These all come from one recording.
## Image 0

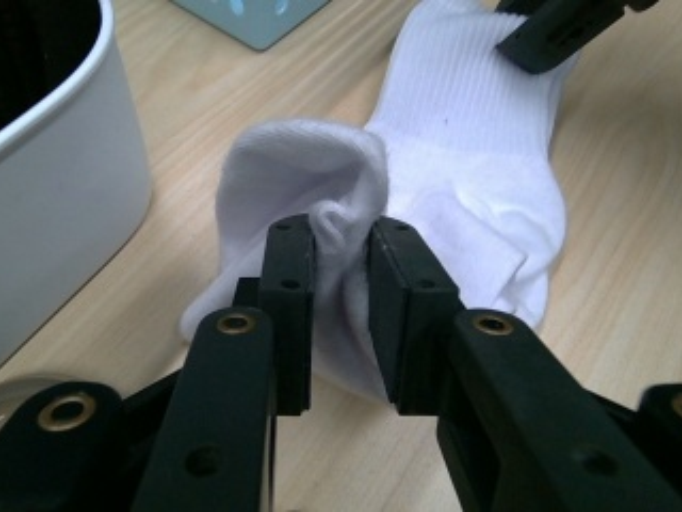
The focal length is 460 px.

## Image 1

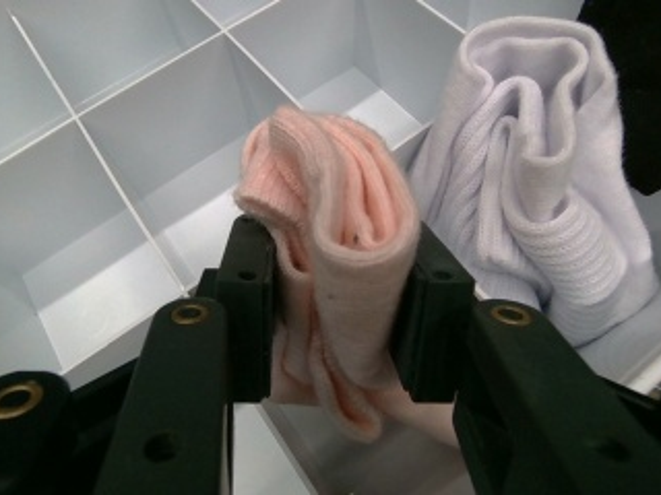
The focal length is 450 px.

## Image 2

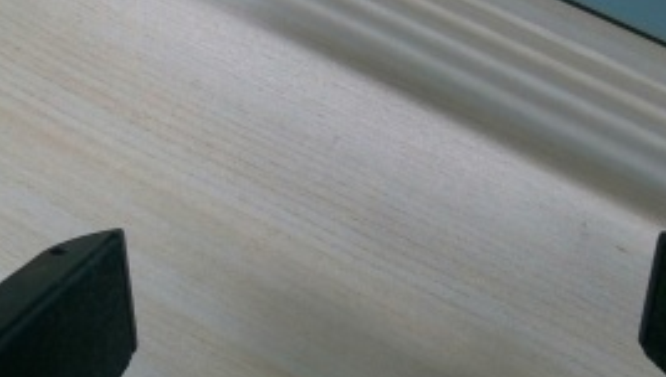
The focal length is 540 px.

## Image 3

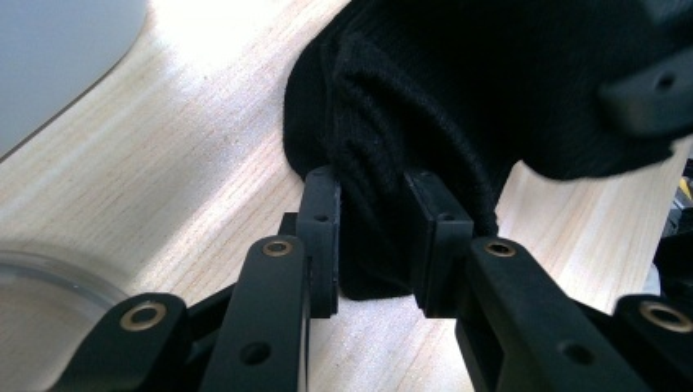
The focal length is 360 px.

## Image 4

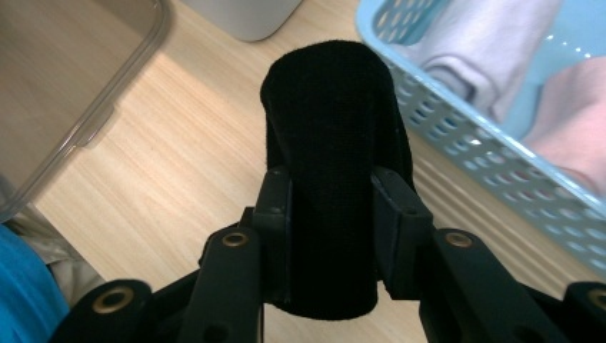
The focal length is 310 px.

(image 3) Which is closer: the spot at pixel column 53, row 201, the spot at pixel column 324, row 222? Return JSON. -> {"result": "spot at pixel column 324, row 222"}
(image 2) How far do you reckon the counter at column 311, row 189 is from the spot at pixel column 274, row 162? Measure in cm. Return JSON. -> {"result_cm": 1.2}
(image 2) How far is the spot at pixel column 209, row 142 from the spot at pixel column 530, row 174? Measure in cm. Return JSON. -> {"result_cm": 8.2}
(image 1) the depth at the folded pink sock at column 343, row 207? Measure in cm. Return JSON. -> {"result_cm": 8.7}
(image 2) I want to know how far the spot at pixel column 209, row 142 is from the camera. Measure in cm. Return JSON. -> {"result_cm": 14.1}
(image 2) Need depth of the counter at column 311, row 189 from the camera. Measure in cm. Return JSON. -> {"result_cm": 13.7}
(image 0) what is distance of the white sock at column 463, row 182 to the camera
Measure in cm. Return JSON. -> {"result_cm": 18.9}
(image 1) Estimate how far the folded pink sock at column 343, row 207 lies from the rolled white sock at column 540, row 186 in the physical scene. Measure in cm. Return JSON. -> {"result_cm": 4.9}
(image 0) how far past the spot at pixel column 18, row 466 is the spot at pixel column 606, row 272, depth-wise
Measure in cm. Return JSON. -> {"result_cm": 14.4}
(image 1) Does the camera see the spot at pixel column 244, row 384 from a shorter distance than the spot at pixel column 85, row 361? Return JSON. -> {"result": true}
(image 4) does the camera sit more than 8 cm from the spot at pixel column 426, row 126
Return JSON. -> {"result": true}
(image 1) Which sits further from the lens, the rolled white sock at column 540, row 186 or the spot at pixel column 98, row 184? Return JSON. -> {"result": "spot at pixel column 98, row 184"}
